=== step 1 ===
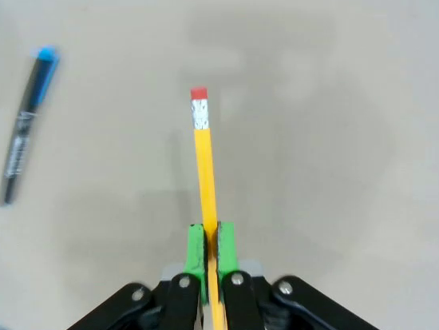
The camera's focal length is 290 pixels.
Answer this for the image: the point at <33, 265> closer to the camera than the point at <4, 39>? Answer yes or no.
no
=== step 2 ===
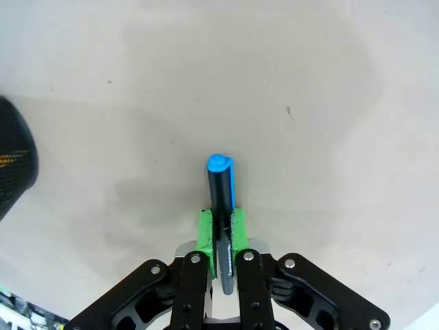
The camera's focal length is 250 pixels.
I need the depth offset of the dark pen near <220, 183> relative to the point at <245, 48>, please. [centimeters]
2.5 centimetres
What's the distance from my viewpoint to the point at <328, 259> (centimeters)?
18.0 centimetres
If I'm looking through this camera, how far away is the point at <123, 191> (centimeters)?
14.4 centimetres
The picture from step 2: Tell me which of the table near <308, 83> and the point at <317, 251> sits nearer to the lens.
the table near <308, 83>
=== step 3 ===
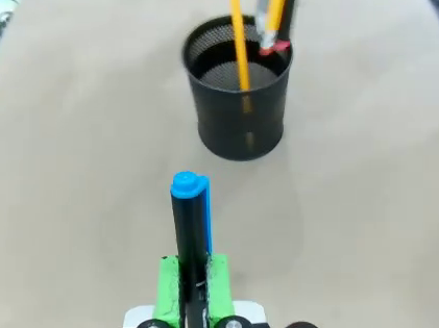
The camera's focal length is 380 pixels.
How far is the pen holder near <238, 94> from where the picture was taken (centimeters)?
25.9 centimetres
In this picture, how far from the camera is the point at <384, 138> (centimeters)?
33.8 centimetres
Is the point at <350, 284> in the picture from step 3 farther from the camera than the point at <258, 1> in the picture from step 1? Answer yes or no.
yes
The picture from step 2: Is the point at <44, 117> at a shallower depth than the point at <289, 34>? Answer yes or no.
no
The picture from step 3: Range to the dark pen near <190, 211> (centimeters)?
11.5 centimetres
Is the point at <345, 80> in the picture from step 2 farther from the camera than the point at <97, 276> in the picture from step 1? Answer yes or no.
no
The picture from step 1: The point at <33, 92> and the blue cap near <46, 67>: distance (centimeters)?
1.9 centimetres
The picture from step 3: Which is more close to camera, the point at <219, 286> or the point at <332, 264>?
the point at <219, 286>
